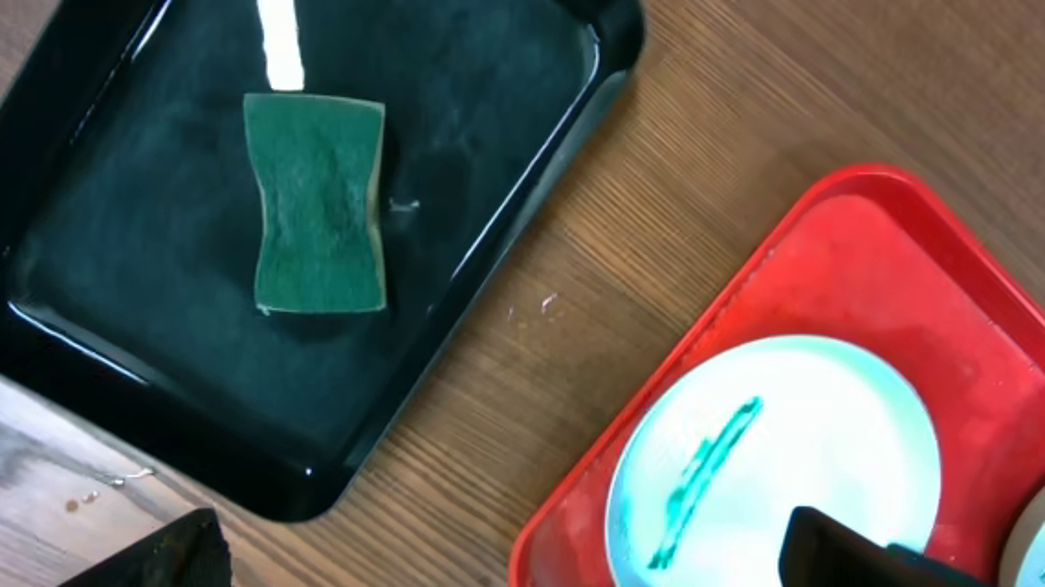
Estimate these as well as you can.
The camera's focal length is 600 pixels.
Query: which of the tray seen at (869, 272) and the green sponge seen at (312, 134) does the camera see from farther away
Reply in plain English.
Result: Comparing the tray seen at (869, 272) with the green sponge seen at (312, 134), the object at greater depth is the tray.
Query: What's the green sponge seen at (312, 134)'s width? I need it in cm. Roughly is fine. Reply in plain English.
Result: The width of the green sponge seen at (312, 134) is 5 centimeters.
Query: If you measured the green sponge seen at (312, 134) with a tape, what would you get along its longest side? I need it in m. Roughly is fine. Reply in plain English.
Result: The real-world length of the green sponge seen at (312, 134) comes to approximately 0.09 meters.
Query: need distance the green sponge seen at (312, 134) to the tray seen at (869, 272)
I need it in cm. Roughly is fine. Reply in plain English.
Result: The estimated distance from the tray seen at (869, 272) to the green sponge seen at (312, 134) is 28 centimeters.
